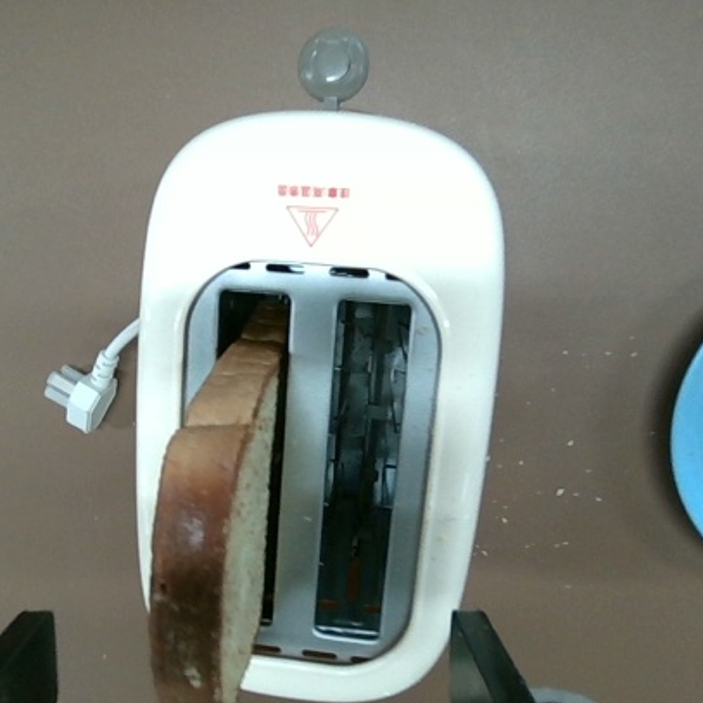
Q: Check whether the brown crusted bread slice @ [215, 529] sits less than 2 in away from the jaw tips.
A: Yep
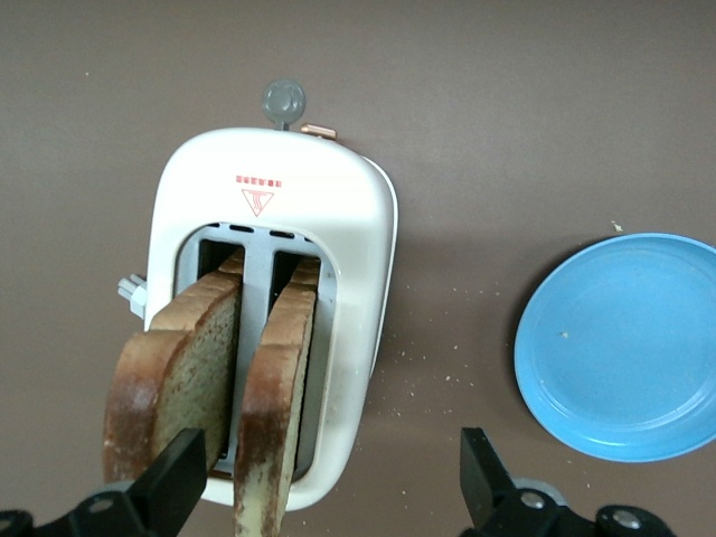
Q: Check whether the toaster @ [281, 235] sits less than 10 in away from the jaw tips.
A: Yep
